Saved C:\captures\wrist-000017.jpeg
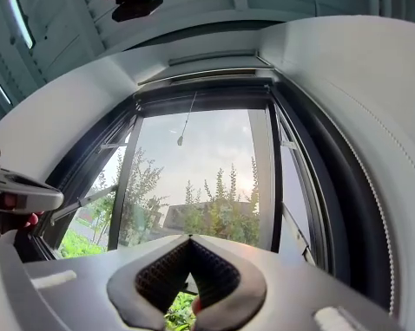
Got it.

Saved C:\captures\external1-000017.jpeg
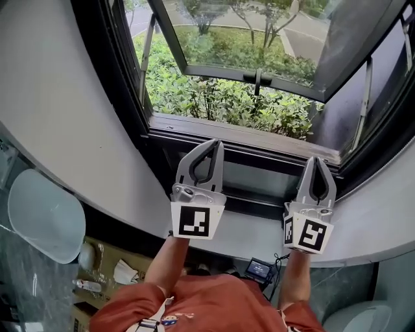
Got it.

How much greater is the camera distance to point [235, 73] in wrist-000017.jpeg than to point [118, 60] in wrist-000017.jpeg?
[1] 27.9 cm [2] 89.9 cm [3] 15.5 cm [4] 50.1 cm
[4] 50.1 cm
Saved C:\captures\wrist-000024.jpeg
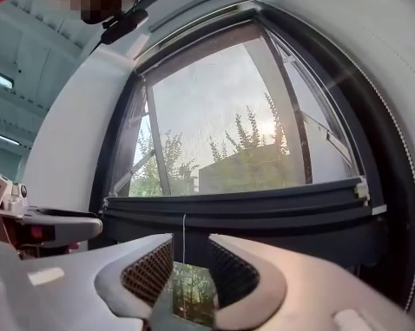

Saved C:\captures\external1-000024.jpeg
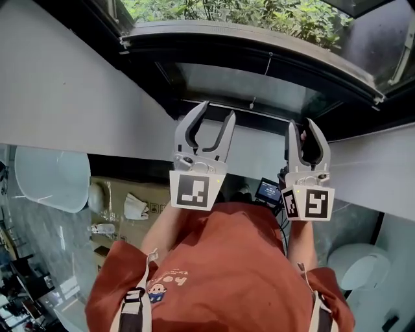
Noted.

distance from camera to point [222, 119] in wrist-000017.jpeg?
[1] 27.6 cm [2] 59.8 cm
[2] 59.8 cm
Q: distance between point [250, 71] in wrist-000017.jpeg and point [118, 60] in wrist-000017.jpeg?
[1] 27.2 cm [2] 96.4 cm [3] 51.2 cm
[2] 96.4 cm
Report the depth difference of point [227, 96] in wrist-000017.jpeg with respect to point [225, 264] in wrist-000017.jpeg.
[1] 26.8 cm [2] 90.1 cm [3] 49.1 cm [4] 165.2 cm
[3] 49.1 cm
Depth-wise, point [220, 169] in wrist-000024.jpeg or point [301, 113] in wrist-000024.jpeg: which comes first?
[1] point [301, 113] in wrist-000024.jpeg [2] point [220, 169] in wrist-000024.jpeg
[1] point [301, 113] in wrist-000024.jpeg
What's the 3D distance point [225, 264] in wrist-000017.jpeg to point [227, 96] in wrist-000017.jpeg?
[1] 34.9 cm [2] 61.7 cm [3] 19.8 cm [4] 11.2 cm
[2] 61.7 cm
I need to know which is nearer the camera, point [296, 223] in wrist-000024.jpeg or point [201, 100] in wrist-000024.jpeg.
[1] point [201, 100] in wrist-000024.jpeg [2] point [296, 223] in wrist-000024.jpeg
[2] point [296, 223] in wrist-000024.jpeg
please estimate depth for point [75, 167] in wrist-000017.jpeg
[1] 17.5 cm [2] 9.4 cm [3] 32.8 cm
[3] 32.8 cm
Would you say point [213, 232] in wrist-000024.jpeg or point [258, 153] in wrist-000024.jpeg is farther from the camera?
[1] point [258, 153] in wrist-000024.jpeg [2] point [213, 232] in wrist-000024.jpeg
[1] point [258, 153] in wrist-000024.jpeg
